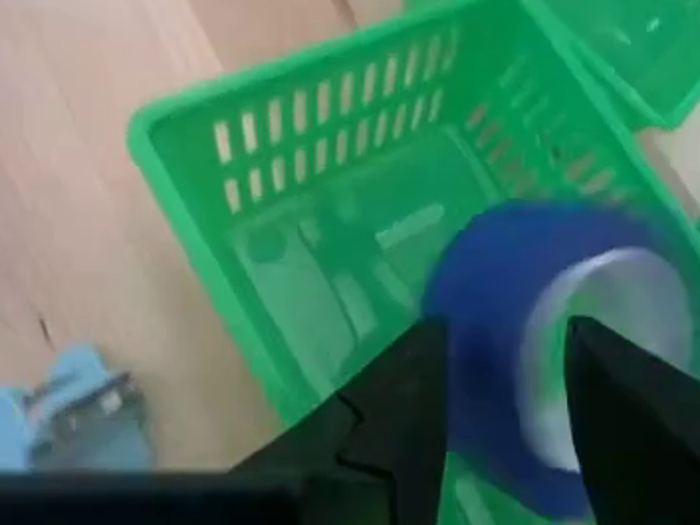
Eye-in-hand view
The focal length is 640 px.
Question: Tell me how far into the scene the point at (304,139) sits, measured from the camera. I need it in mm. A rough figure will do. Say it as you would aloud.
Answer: One hundred seventy-eight millimetres.

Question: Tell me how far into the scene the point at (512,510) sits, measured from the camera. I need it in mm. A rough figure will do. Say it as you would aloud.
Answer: One hundred eighty-seven millimetres.

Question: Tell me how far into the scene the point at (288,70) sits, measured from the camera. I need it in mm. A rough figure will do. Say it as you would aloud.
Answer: One hundred fifty-one millimetres.

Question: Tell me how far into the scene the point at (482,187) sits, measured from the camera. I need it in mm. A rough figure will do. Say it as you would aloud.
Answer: Two hundred twelve millimetres.

